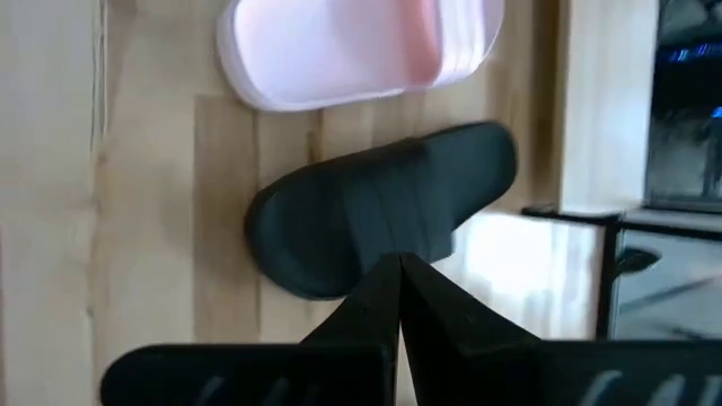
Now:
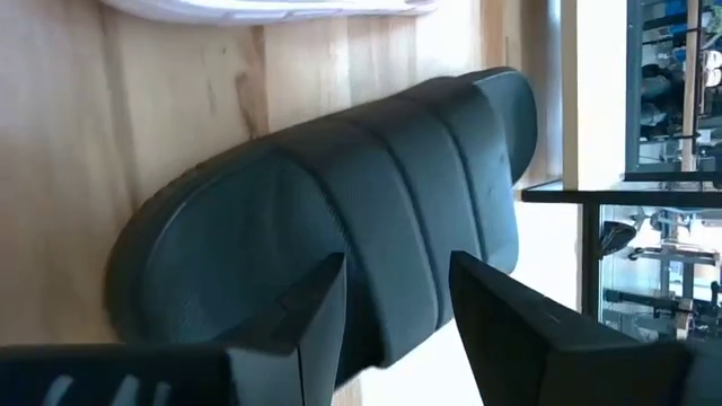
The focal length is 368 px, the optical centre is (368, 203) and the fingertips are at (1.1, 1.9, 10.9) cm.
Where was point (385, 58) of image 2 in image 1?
[399, 117]
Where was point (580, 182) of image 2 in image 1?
[563, 205]
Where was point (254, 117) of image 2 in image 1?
[315, 152]
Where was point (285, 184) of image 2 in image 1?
[323, 187]
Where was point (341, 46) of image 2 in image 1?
[368, 113]
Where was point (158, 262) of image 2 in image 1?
[265, 217]
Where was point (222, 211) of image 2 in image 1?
[293, 197]
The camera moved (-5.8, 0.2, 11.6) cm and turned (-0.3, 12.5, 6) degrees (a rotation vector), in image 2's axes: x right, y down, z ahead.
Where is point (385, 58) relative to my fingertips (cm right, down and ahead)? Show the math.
Match in image 1: (399, 117)
Lens distortion: small
Corrected for the turn = (399, 117) rotated by (0.3, -12.5, -6) degrees = (309, 116)
Shift in x = 309 − 385 = -76 px
Pixels from centre = 309 − 368 = -59 px
Depth = (focal length × move right − pixels from centre × move ahead) ÷ shift = (368 × (-5.8) − (-59) × 11.6) ÷ (-76) = (-2134.4 − (-684.4)) ÷ (-76) = -1450 ÷ (-76) = 19.1 cm
Right of the camera = (x − centre x) × depth ÷ focal length = (385 − 368) × 19.1 ÷ 368 = 0.9 cm
Down from the camera = (y − centre y) × depth ÷ focal length = (58 − 203) × 19.1 ÷ 368 = -7.5 cm
Offset = (right, down, depth) − fingertips = (0.9, -7.5, 19.1) − (1.1, 1.9, 10.9) = (-0.2, -9.4, 8.2) cm
Between the fingers? no
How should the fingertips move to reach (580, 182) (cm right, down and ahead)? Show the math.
Match in image 1: (563, 205)
Lens distortion: small
Corrected for the turn = (563, 205) rotated by (0.3, -12.5, -6) degrees = (469, 188)
Shift in x = 469 − 580 = -111 px
Pixels from centre = 469 − 368 = 101 px
Depth = (focal length × move right − pixels from centre × move ahead) ÷ shift = (368 × (-5.8) − 101 × 11.6) ÷ (-111) = (-2134.4 − 1171.6) ÷ (-111) = -3306 ÷ (-111) = 29.8 cm
Right of the camera ≈ 17.4 cm
Down from the camera ≈ -1.8 cm
Offset = (right, down, depth) − fingertips = (17.4, -1.8, 29.8) − (1.1, 1.9, 10.9) = (16.3, -3.7, 18.9) cm
Between the fingers? no
